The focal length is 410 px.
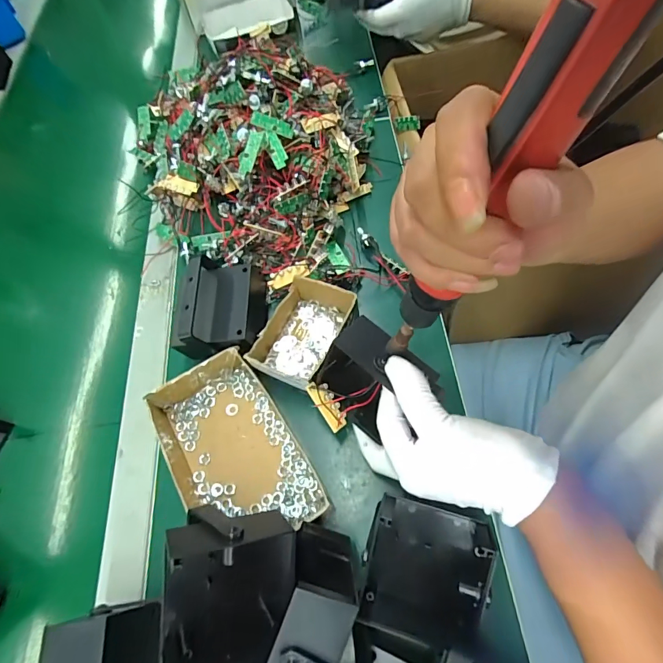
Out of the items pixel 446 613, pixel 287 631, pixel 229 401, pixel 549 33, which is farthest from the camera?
pixel 229 401

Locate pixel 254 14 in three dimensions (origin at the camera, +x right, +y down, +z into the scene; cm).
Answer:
(-13.3, -55.4, 71.5)

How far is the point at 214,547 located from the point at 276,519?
0.050 metres

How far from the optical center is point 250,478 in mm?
378

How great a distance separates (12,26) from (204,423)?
0.863m

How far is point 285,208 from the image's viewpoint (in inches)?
18.67

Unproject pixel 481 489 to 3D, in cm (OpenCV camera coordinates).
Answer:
(9.8, 10.3, 25.9)

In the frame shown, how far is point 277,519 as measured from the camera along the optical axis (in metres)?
0.302

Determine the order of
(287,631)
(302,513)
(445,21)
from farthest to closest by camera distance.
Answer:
(445,21)
(302,513)
(287,631)

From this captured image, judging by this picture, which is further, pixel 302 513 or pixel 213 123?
pixel 213 123

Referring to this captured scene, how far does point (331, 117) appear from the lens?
486 mm

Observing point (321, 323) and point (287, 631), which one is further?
point (321, 323)

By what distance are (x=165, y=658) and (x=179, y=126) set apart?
0.538 meters

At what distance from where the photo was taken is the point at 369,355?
313 mm

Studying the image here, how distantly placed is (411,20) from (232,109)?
0.957 feet

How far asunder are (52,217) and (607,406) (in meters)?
1.068

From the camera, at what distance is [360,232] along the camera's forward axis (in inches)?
18.83

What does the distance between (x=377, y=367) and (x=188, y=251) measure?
30.4 centimetres

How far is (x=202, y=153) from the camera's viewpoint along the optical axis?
0.511 m

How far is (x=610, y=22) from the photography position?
4.68 inches

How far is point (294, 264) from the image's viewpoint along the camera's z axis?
17.58 inches

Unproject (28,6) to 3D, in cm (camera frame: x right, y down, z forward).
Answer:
(-65.3, -70.4, 91.5)

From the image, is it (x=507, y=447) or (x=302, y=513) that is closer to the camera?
(x=507, y=447)
